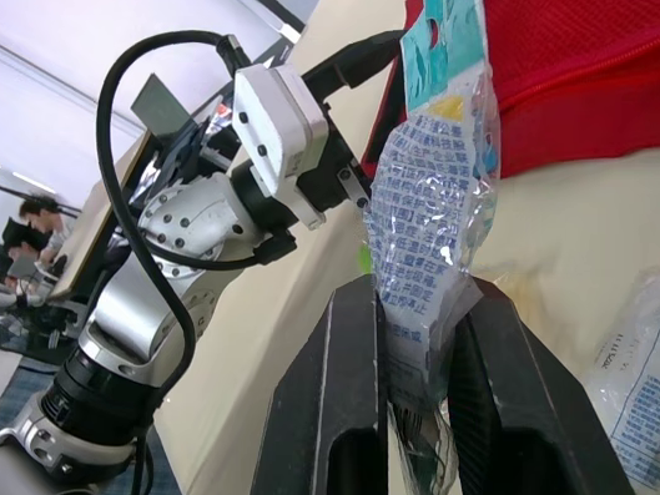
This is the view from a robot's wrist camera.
The picture puts the spot at 266,228 at a depth of 28.7 cm.
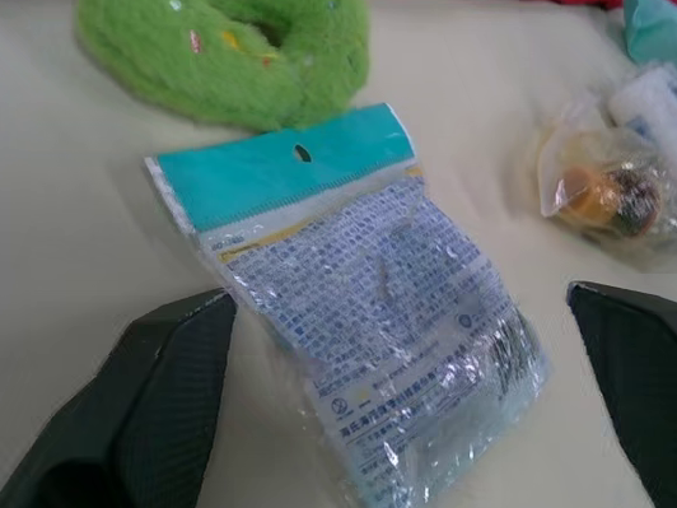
The picture puts the spot at 402,196 at a depth of 12.7 cm.
